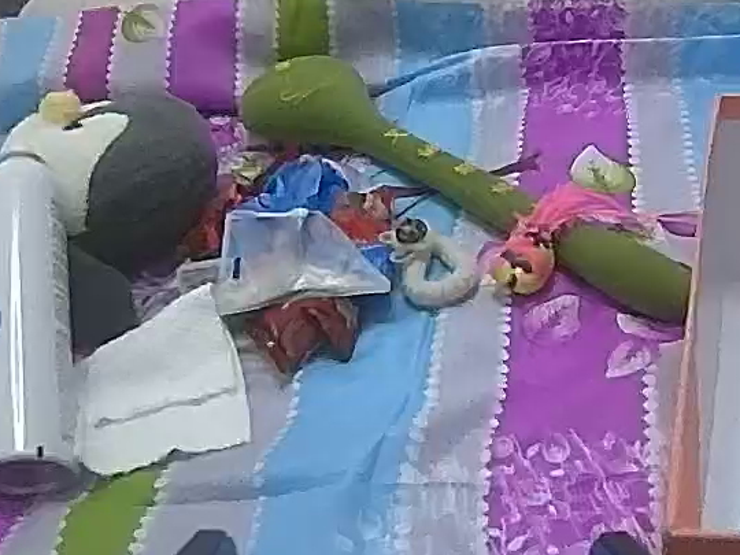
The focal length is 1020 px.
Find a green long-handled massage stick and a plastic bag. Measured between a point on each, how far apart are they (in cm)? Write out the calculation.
Green long-handled massage stick: pixel (466, 177), depth ≈ 65.7 cm
Plastic bag: pixel (288, 266), depth ≈ 57.8 cm
Difference across the image ≈ 12.3 cm
Depth difference = 65.7 - 57.8 = 7.9 cm
Distance = √(difference across the image² + depth difference²) = √(12.3² + 7.9²) = 14.6 cm
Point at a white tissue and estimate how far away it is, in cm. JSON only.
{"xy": [171, 383], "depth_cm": 57.4}
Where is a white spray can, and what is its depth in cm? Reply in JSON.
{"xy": [21, 328], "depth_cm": 53.6}
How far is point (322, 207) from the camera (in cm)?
61.3
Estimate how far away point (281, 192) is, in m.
0.591
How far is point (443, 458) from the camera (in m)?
0.492
